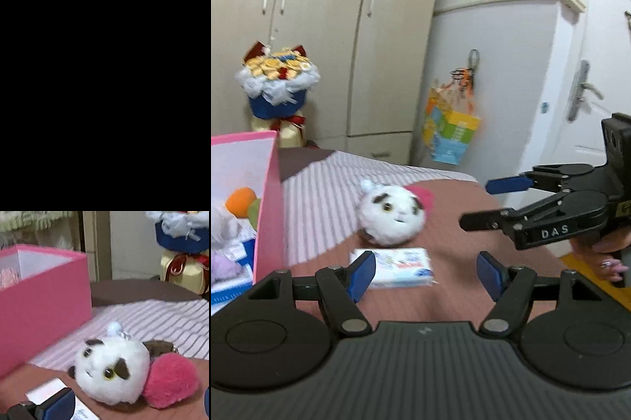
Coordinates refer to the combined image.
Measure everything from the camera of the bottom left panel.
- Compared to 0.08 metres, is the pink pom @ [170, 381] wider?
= no
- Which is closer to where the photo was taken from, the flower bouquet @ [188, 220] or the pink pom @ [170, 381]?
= pink pom
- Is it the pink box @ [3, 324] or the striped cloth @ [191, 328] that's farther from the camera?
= striped cloth
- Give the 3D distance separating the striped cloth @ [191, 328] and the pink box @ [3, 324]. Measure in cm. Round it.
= 28
